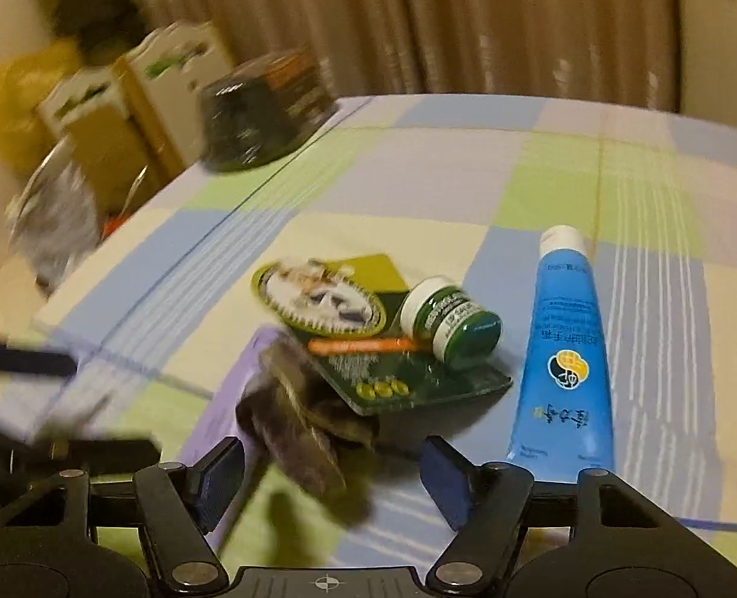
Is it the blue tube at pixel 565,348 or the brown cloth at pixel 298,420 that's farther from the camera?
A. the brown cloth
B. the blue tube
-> B
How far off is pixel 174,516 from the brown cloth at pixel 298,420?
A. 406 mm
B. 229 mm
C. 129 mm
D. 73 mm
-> D
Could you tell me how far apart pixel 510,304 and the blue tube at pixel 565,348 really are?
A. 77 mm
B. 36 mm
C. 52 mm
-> C
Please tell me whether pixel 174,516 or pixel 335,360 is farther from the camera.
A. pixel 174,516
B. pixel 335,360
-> B
